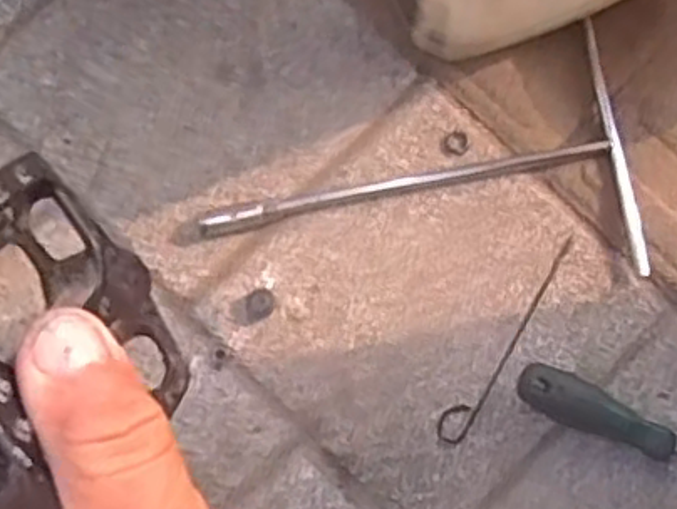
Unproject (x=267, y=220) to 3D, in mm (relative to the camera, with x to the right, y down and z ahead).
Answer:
(-52, -25, 721)

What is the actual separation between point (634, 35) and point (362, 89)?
204 millimetres

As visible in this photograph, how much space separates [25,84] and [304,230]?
24.2 cm

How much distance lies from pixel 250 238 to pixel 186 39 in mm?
160

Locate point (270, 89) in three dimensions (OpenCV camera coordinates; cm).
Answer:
(-5.0, -12.3, 73.0)

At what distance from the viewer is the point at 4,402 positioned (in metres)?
0.233

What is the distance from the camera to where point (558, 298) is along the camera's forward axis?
697 millimetres

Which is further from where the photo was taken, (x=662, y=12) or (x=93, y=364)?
(x=662, y=12)

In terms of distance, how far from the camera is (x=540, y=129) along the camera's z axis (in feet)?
2.322

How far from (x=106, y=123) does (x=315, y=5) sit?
0.591 feet

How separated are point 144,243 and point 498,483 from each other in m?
0.305

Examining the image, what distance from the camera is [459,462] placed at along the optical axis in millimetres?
686

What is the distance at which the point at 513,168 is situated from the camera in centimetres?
71.1

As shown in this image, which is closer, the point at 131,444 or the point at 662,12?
the point at 131,444

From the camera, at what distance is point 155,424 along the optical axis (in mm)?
236

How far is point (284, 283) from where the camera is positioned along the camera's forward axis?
0.716 meters

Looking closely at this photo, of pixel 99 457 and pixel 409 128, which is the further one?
pixel 409 128

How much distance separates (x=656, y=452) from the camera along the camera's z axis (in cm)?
65.8

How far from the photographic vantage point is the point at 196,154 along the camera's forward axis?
2.414 feet

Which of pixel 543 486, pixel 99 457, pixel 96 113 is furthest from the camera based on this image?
pixel 96 113

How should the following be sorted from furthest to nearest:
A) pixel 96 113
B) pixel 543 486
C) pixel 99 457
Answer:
1. pixel 96 113
2. pixel 543 486
3. pixel 99 457

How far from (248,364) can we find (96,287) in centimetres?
42.7

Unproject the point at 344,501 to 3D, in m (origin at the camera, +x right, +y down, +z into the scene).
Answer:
(0.005, 0.170, 0.691)
